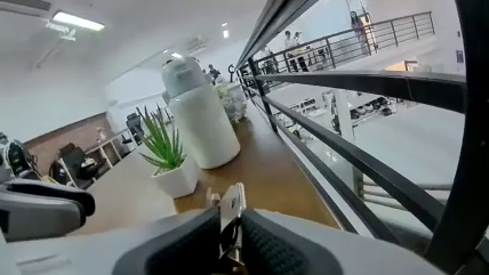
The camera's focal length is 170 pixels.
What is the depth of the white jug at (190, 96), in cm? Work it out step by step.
Actual size ~ 17.2 cm
Edge pixels: (174, 58), (221, 165)
Apparent size = sqrt((221 - 174)**2 + (165 - 58)**2) = 117 px
Depth = focal length * actual size / apparent size = 170 * 17.2 / 117 = 25.0 cm
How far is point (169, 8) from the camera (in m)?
3.36
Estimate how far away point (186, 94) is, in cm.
23.8
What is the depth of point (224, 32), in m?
3.80
